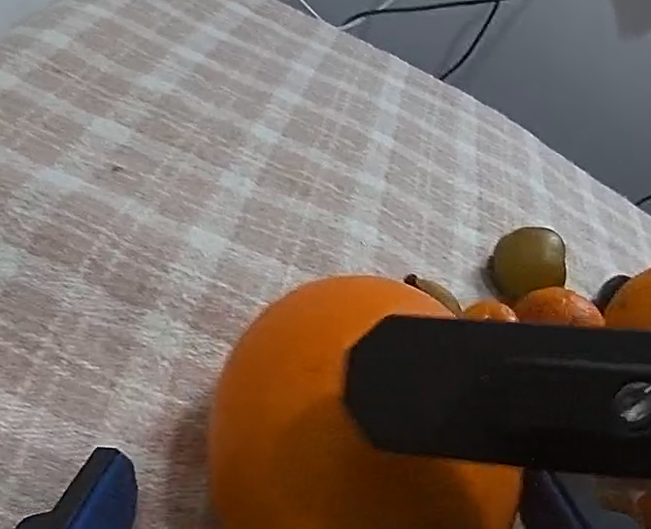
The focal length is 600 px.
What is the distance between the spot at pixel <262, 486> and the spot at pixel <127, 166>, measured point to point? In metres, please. I get 0.132 m.
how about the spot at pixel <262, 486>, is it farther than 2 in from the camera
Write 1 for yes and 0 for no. 1
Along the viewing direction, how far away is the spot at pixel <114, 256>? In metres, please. The depth is 0.160 m.
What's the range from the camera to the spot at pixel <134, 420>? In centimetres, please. Its depth is about 13.0 cm.
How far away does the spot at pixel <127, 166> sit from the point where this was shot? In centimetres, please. Estimated at 19.0 cm.
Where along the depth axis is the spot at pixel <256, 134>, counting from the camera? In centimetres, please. Close to 23.7 cm.
